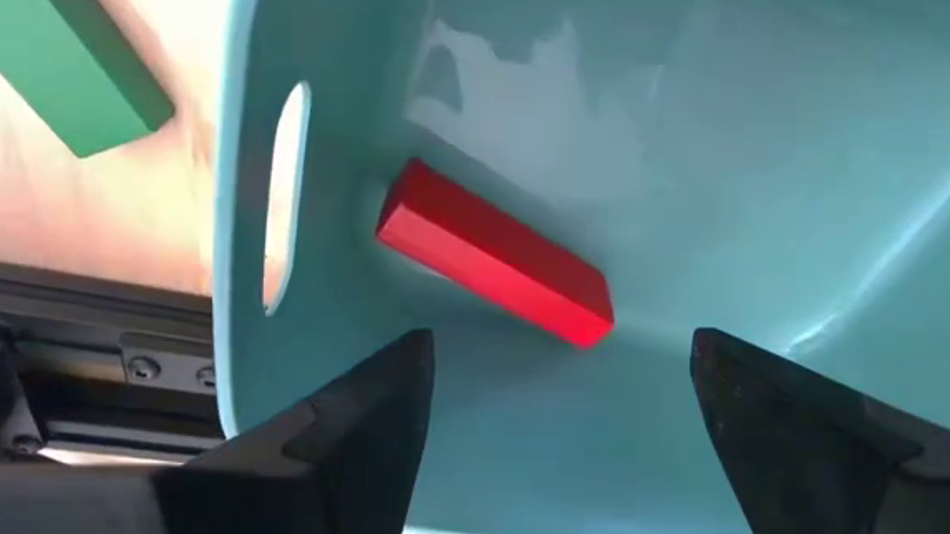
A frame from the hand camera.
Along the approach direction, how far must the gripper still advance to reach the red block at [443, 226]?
1.8 inches
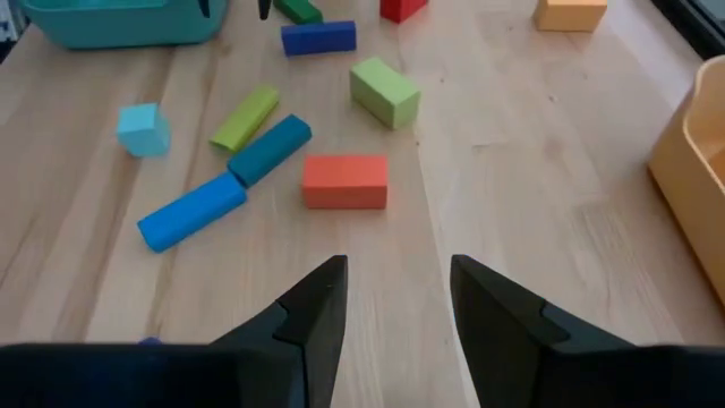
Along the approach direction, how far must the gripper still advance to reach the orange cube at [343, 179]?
6.1 inches
